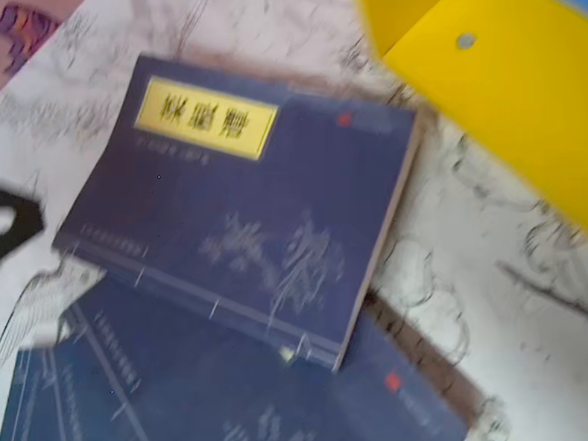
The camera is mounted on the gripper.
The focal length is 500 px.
Guess how far pixel (x=39, y=110) is from the lens. Measure in inches. Tell me briefly.
About 16 inches.
Hey, which is nearer the camera, pixel (x=136, y=327) or pixel (x=582, y=410)? Tell me briefly.
Going with pixel (x=582, y=410).
What's the camera's distance to pixel (x=212, y=186)? Measure in inches. Tell me briefly.
Maybe 11 inches.
What's the distance from my viewpoint to pixel (x=522, y=381)? Measure in inches. Tell me briefly.
About 9 inches.
Quick one: depth of pixel (x=226, y=23)? Measure in inches. Tell me briefly.
Approximately 15 inches.
How far is pixel (x=580, y=184) from me, looking through this camera? Measure in inches. Tell me briefly.
Approximately 9 inches.
I want to know how far pixel (x=136, y=327) is from pixel (x=582, y=410). Measure in inches. Answer in a sentence.
The distance is about 9 inches.
